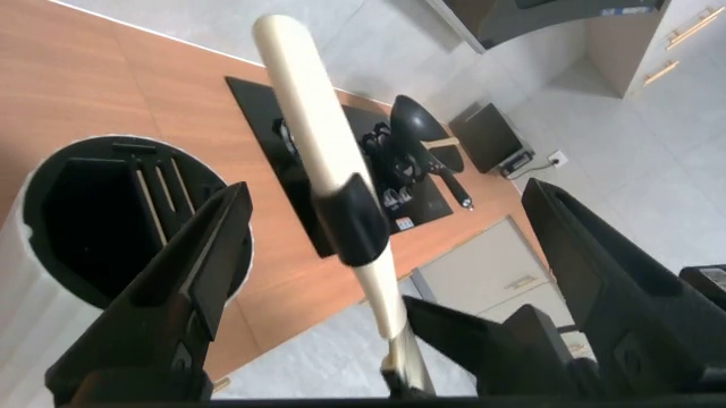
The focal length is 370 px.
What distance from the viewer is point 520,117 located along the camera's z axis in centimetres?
208.4

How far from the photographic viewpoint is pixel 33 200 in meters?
0.181

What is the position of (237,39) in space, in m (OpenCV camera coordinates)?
(-0.250, -0.352, 0.749)

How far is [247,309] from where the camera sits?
472 mm

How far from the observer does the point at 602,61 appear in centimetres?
167.1

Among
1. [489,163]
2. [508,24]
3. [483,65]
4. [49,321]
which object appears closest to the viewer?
[49,321]

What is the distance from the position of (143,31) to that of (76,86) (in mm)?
210

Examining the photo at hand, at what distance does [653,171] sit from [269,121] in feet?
6.392

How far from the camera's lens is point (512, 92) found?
1892 millimetres

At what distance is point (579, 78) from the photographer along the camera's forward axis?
1921 mm

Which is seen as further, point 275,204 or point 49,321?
point 275,204

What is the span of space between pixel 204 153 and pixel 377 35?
2.176ft

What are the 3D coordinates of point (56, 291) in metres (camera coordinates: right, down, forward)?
(-0.140, 0.038, 0.167)

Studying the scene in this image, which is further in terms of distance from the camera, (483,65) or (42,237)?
(483,65)

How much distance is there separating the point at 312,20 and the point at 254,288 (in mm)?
614

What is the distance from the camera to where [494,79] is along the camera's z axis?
1639mm

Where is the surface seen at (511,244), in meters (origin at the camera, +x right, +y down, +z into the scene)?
(0.804, 0.184, 1.921)

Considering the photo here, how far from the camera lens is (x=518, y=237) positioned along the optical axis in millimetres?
1887

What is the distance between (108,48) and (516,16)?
0.928 m

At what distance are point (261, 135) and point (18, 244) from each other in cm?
54.4

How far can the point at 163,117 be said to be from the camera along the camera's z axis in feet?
1.763

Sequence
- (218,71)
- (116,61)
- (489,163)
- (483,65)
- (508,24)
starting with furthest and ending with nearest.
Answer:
(489,163) → (483,65) → (508,24) → (218,71) → (116,61)

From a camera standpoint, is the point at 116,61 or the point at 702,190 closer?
the point at 116,61
